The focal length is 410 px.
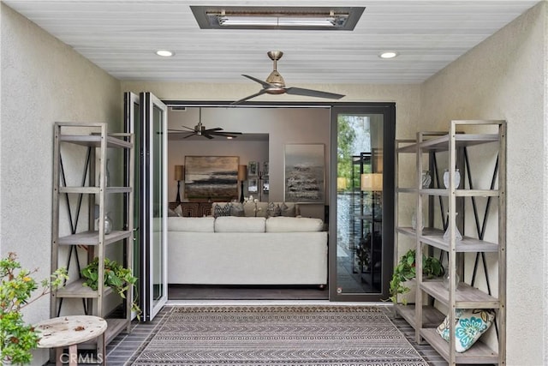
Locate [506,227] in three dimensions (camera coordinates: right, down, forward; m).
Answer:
(1.59, 0.30, 2.77)

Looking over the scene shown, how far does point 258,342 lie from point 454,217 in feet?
6.13

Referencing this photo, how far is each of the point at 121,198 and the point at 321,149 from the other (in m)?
5.46

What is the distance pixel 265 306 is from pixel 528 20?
3.46 m

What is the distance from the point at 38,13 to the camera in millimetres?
2561

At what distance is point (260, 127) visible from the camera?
8.92 m

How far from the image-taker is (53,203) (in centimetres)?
299

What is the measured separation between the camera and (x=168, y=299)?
4660 mm

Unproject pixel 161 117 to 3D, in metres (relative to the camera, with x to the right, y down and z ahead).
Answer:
(-1.20, -0.70, 4.33)

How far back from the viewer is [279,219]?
5.13m

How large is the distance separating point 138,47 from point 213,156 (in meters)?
6.44

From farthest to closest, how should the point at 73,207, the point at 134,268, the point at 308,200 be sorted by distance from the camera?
the point at 308,200 > the point at 134,268 > the point at 73,207

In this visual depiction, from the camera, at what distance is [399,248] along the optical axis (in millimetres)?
4508

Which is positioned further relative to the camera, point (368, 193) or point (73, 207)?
point (368, 193)

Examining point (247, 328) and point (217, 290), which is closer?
point (247, 328)

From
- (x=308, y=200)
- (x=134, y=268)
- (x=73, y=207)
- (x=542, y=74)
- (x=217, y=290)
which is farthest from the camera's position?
(x=308, y=200)

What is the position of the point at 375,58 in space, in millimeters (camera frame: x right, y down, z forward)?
(879, -1075, 3521)

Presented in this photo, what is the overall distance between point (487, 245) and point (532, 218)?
0.46 m

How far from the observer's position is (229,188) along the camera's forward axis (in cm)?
968

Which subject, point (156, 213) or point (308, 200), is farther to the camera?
point (308, 200)

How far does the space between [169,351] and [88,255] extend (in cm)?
112

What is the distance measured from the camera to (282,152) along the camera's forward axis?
9.02 metres

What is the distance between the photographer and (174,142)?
9695mm
